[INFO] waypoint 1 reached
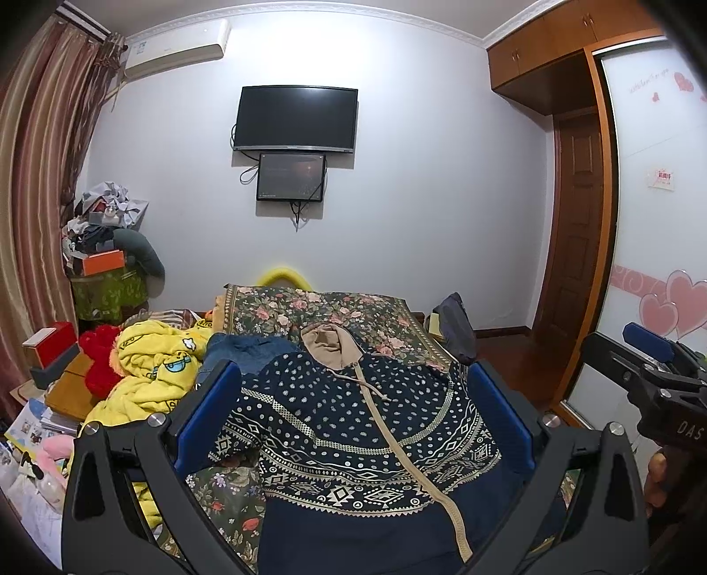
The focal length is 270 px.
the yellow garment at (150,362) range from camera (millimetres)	502
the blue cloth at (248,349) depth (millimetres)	590
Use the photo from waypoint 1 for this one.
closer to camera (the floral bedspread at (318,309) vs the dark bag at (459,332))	floral bedspread
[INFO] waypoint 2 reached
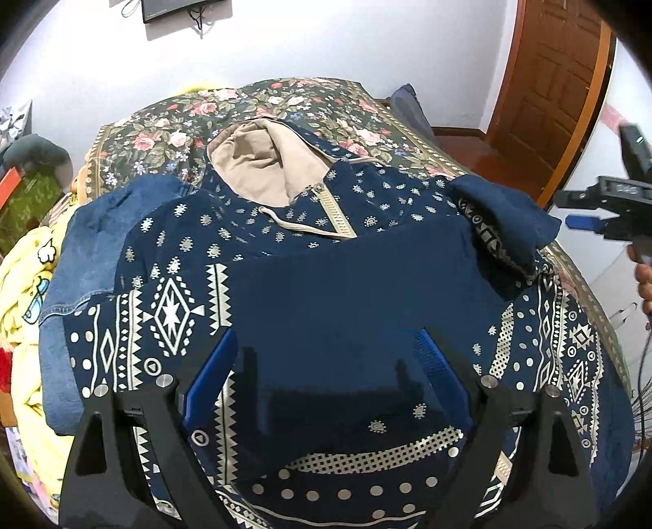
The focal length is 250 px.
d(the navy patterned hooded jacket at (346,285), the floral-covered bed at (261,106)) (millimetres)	466
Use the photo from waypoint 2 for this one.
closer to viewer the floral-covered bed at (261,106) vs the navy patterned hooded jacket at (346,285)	navy patterned hooded jacket
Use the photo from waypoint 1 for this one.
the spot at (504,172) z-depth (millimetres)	1710
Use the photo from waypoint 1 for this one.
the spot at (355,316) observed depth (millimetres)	900
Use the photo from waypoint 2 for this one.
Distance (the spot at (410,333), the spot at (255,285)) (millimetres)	112
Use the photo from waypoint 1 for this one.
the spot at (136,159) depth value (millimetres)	1266
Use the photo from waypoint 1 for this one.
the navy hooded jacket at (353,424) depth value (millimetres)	445
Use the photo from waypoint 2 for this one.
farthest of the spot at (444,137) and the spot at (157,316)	spot at (444,137)
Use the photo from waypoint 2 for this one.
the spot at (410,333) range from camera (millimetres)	167
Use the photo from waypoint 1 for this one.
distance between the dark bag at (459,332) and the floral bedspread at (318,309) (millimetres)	1117
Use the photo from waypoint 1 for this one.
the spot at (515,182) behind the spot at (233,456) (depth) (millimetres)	1382
